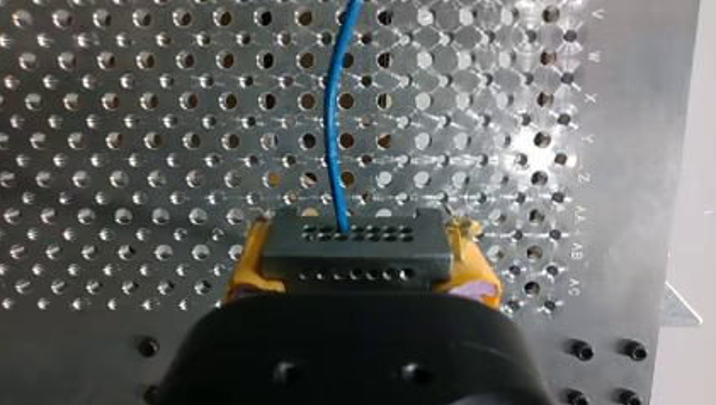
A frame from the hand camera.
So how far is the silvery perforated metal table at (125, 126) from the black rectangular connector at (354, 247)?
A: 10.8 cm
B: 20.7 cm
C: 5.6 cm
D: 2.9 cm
B
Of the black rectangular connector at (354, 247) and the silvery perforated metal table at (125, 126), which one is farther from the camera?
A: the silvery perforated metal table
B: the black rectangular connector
A
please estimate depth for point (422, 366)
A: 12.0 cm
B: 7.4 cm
B
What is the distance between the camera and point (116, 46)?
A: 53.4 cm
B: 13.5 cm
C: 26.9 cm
C
